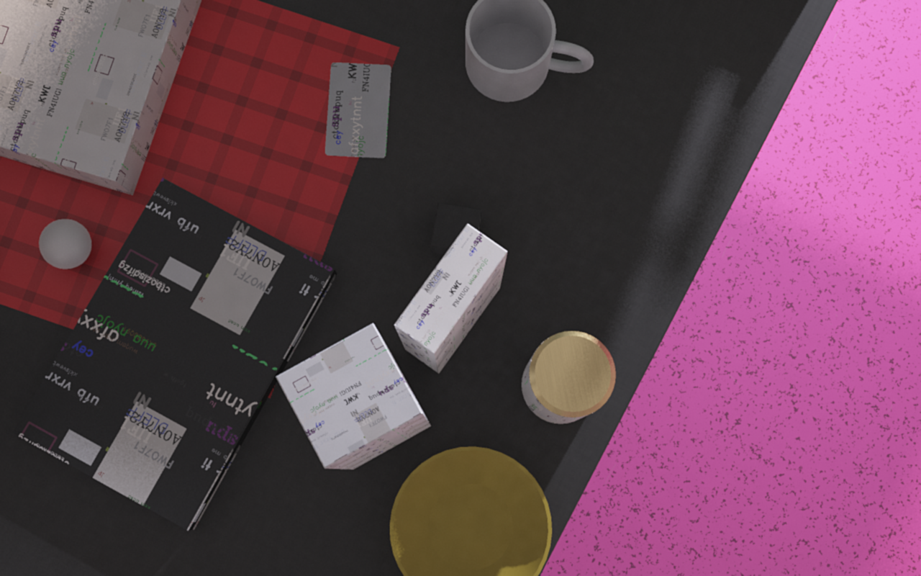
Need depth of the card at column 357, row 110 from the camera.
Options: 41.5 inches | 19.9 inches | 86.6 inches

41.5 inches

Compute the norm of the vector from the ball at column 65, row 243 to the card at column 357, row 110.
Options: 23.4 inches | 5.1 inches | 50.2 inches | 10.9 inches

10.9 inches

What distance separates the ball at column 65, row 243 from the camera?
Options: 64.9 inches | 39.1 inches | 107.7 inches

39.1 inches

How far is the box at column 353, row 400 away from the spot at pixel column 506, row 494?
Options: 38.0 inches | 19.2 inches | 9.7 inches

9.7 inches

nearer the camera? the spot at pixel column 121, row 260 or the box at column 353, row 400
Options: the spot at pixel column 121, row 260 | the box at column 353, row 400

the box at column 353, row 400

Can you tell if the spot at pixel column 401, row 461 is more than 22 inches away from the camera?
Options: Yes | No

Yes

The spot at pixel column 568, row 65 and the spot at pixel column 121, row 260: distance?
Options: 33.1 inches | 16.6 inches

16.6 inches

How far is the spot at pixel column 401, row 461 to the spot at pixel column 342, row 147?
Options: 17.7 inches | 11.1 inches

11.1 inches

